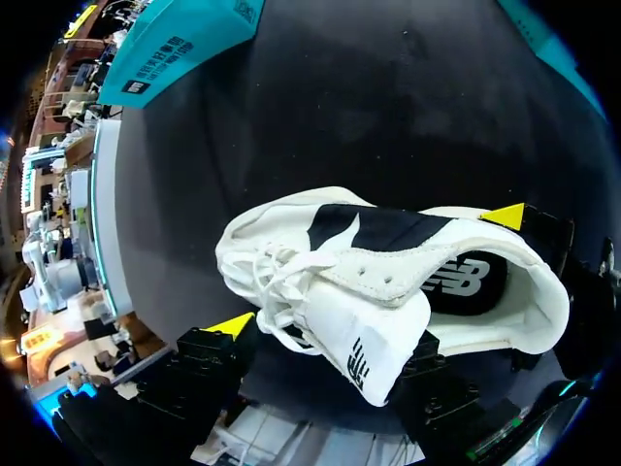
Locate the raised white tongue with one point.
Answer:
(378, 320)

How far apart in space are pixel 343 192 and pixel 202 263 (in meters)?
0.233

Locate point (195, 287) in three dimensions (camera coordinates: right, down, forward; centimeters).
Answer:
(-19.1, 8.4, 30.1)

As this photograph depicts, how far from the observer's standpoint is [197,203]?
0.262 metres

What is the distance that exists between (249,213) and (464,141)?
0.692 ft

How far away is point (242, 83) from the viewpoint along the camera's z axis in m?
0.201

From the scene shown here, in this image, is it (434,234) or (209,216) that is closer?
(434,234)

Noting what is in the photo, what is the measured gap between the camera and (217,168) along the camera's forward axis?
0.775 ft

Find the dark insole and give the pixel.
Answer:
(493,283)

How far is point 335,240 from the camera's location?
12.4cm

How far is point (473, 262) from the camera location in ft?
0.384

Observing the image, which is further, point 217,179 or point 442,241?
point 217,179

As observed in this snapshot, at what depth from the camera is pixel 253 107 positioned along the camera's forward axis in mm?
202

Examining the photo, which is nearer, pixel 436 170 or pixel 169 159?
pixel 436 170

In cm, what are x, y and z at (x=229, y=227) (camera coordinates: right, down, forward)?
(-7.8, -1.0, 19.1)

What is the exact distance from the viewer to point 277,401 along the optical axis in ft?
0.965

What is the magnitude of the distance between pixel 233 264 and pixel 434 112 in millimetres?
228

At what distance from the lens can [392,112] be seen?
0.503 ft

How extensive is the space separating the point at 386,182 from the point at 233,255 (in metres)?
0.148
